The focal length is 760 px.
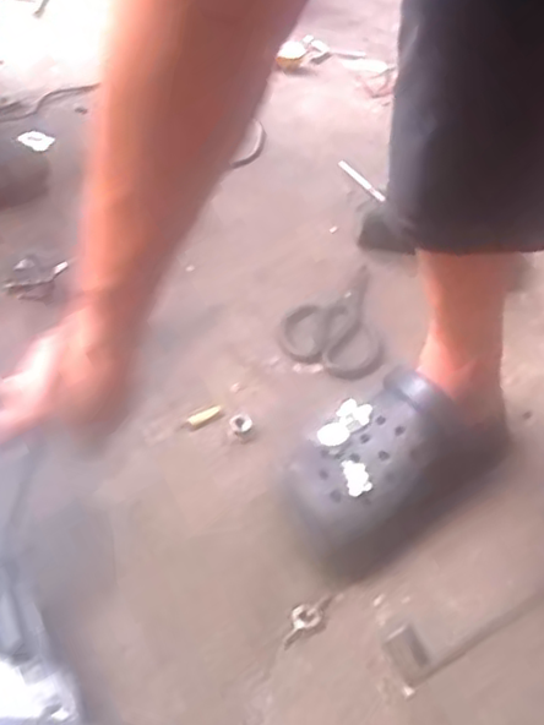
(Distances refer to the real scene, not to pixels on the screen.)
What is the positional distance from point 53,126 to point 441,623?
0.831 metres

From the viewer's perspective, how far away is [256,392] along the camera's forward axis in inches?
28.52

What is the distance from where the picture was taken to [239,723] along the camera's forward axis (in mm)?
513

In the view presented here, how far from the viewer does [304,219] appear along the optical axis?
0.981 metres

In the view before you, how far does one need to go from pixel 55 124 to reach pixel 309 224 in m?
0.413

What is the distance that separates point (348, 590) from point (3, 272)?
0.469 metres

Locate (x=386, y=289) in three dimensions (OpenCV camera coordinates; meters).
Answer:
(0.131, -0.088, 0.882)

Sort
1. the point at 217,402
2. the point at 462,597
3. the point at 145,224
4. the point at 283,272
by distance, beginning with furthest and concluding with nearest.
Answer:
1. the point at 283,272
2. the point at 217,402
3. the point at 462,597
4. the point at 145,224

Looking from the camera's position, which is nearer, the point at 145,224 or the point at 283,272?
the point at 145,224

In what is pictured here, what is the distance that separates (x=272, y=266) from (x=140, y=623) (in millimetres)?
449

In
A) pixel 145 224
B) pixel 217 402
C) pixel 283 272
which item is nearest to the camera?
pixel 145 224

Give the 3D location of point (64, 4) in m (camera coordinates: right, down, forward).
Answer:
(-0.426, -0.732, 1.421)

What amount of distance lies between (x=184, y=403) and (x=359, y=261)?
331 millimetres

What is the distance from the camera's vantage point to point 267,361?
760mm

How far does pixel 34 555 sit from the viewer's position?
56.2 centimetres

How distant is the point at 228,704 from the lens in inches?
20.51

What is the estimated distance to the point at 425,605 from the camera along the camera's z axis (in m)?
0.567

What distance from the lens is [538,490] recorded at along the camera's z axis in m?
0.657

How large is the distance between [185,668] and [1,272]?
0.448 meters

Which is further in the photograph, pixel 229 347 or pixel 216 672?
pixel 229 347

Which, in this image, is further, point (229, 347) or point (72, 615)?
point (229, 347)

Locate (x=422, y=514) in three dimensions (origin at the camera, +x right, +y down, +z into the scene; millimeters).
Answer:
(116, 113, 635)

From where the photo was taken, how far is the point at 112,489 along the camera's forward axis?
622mm
